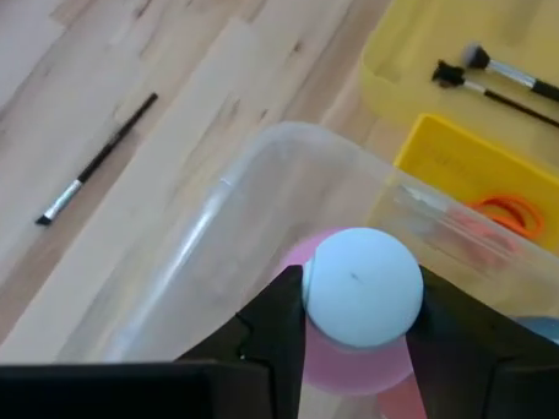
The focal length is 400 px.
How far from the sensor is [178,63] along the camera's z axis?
39.4 cm

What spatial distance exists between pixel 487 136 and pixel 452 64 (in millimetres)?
81

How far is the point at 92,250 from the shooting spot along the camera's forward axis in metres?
0.357

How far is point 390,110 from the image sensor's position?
0.363m

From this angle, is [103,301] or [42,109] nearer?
[103,301]

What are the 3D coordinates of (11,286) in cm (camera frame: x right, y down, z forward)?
(-22.3, 6.5, 35.5)

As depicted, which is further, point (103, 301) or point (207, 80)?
point (207, 80)

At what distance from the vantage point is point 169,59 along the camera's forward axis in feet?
1.299

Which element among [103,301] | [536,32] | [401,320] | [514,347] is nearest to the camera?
[514,347]

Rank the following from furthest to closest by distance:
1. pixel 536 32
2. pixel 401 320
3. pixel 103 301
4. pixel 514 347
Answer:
1. pixel 536 32
2. pixel 103 301
3. pixel 401 320
4. pixel 514 347

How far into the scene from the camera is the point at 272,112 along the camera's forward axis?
1.236 feet

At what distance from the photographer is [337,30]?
1.289ft

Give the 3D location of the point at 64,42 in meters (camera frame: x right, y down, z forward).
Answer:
(-0.206, -0.161, 0.407)

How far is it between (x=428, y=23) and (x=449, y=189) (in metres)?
0.175

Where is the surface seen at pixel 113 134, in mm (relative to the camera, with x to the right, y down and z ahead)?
(-150, -69, 381)

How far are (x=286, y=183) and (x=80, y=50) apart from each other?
0.802ft

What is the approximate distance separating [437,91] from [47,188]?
36.8cm

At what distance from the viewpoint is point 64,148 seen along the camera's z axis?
0.381 metres

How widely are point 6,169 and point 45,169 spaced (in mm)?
34

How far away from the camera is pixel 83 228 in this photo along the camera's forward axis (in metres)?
0.362

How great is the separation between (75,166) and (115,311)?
0.448ft

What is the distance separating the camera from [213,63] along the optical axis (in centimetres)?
39.2

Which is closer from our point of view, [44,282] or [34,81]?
[44,282]
